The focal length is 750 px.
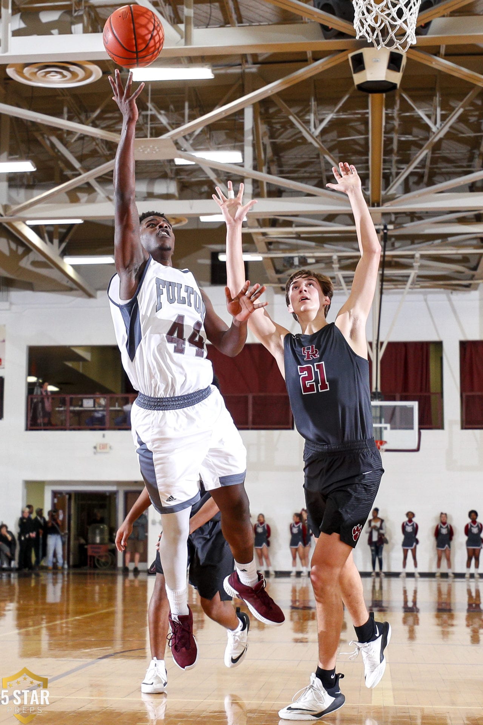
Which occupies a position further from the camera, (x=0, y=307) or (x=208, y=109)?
(x=0, y=307)

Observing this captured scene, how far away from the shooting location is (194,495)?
3861 millimetres

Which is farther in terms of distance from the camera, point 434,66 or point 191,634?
point 434,66

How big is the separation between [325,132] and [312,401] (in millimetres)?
12653

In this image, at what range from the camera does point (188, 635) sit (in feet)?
13.5

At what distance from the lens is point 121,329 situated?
3.89 m

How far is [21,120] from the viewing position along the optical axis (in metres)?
15.0

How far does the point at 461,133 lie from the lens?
608 inches

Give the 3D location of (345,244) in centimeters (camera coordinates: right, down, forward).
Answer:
(279, -317, 2012)

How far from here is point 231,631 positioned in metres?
5.23

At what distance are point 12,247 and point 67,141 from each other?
16.2 ft

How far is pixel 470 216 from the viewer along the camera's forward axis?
18906 mm

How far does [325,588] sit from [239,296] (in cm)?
164

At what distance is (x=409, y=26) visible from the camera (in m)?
6.80

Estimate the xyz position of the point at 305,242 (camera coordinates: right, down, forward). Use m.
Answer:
(1.43, -2.68, 16.73)

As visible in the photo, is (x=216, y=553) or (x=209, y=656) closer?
(x=216, y=553)

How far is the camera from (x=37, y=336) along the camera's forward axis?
21453mm

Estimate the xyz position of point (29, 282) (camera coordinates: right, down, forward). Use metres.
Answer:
(-6.13, -2.31, 21.61)

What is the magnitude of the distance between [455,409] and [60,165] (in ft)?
38.7

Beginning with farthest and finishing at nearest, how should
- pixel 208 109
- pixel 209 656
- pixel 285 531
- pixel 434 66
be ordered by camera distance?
pixel 285 531, pixel 208 109, pixel 434 66, pixel 209 656

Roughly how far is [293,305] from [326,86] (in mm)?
10588

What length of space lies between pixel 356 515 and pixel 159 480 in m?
1.10

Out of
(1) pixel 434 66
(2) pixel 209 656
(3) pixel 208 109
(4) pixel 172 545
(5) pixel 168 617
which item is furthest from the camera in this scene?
(3) pixel 208 109
